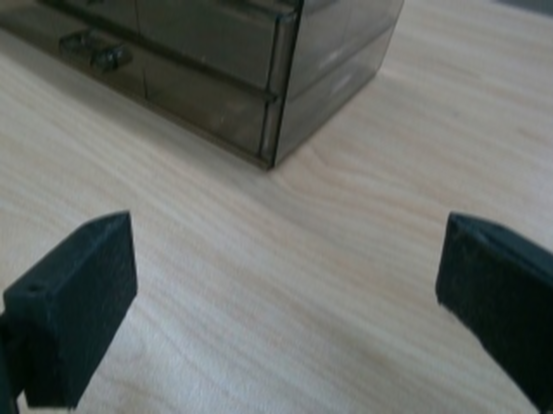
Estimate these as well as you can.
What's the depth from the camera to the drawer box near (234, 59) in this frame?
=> 5.9 in
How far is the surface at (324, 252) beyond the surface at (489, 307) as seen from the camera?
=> 2.6 in
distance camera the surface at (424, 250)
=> 6.1 in
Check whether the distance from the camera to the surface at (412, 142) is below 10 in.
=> Yes
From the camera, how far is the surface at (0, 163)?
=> 6.2 in
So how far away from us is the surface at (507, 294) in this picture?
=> 3.0 in
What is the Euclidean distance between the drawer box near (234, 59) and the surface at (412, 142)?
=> 4.3 in
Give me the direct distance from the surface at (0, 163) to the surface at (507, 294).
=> 7.4 in
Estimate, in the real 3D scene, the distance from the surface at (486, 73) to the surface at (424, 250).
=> 7.5 in
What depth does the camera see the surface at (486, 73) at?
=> 10.9 in
